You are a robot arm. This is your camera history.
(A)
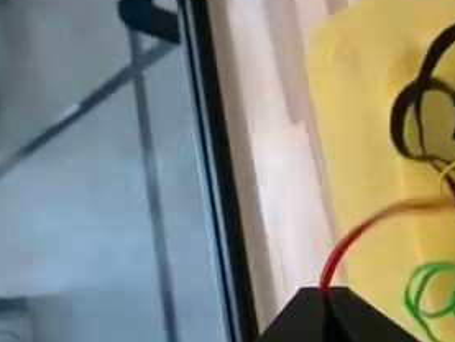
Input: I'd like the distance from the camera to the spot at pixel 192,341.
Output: About 6.2 feet.
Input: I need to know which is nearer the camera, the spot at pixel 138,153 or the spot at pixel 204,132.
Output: The spot at pixel 204,132.
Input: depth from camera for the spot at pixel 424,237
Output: About 1.0 feet.
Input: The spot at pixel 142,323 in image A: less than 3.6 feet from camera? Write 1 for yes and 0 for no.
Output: 0
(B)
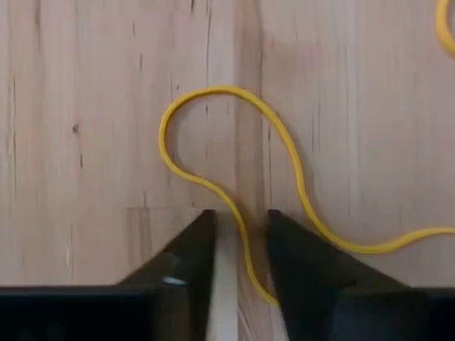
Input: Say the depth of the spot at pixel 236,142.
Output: About 0.3 feet.
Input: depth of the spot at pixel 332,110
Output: About 0.3 feet.
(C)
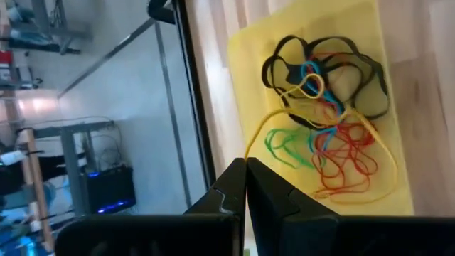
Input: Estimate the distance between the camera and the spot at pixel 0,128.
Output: About 12.1 feet.
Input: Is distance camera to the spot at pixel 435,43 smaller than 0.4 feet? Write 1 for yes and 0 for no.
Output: 0
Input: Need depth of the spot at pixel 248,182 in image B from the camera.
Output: About 0.3 feet.
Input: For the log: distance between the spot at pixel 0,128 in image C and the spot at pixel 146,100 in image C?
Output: About 10.3 feet.
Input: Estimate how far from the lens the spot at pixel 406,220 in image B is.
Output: About 0.3 feet.
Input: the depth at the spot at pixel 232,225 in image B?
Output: About 0.3 feet.
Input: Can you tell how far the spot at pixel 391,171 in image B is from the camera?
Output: About 0.3 feet.
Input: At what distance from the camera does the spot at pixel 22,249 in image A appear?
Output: About 10.0 feet.
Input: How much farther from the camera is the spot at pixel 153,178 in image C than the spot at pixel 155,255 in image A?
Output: 1.1 feet.
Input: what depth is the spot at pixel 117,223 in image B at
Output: About 0.3 feet.
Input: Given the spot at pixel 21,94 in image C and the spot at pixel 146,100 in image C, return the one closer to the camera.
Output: The spot at pixel 146,100 in image C.
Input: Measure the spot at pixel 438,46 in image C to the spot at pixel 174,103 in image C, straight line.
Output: About 6.4 feet.
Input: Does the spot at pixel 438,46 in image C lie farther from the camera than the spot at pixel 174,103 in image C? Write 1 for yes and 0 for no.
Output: 0
